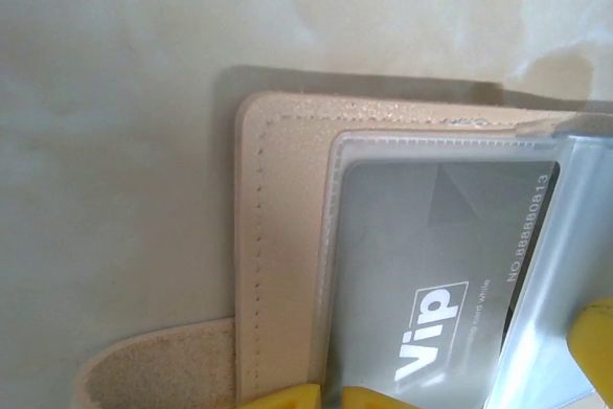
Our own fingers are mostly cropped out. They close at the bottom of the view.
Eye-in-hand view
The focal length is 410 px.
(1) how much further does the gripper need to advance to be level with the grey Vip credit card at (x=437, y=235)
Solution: About 1.0 cm
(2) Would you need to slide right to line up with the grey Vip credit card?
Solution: Yes
